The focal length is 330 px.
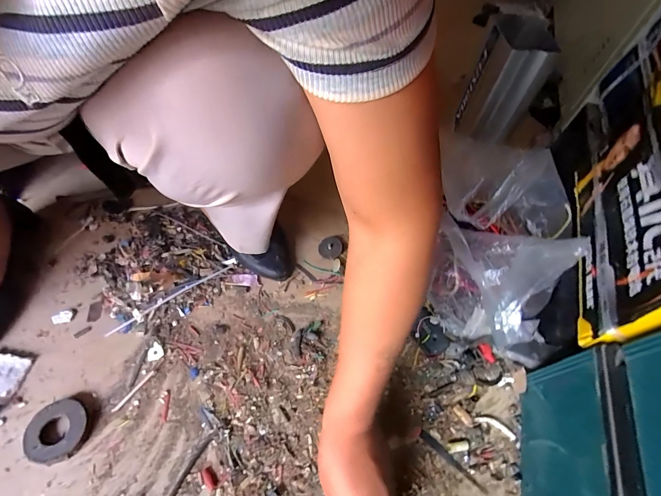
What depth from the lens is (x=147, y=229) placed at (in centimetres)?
53.8

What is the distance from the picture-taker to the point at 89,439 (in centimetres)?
39.3

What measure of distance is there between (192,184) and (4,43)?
0.101 metres

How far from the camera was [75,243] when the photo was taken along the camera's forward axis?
0.541 m

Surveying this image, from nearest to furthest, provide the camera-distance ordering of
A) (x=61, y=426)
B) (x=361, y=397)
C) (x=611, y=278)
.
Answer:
(x=361, y=397) → (x=611, y=278) → (x=61, y=426)

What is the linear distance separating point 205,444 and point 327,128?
1.306ft

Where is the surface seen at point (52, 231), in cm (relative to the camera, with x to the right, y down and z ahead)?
(-46.9, -2.8, 55.2)

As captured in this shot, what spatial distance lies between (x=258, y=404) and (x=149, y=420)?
135 mm

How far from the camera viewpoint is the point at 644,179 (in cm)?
35.2

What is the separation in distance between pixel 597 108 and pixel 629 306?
1.309ft

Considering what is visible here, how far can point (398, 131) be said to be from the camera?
202 millimetres

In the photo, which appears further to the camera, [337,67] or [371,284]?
[371,284]

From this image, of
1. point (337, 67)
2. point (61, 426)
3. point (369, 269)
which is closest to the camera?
point (337, 67)

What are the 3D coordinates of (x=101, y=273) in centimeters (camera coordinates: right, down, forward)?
(-35.4, 4.0, 50.5)

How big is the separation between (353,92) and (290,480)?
41.5 cm

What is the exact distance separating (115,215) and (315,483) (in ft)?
1.692

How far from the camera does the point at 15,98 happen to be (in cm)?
14.9

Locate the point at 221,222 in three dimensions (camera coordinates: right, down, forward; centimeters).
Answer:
(-14.8, -3.5, 44.7)

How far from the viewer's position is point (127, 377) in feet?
1.416

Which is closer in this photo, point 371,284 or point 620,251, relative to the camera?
point 371,284

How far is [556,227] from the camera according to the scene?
50.0 cm

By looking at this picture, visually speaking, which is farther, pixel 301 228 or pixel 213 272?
pixel 301 228

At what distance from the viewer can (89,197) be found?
1.964ft
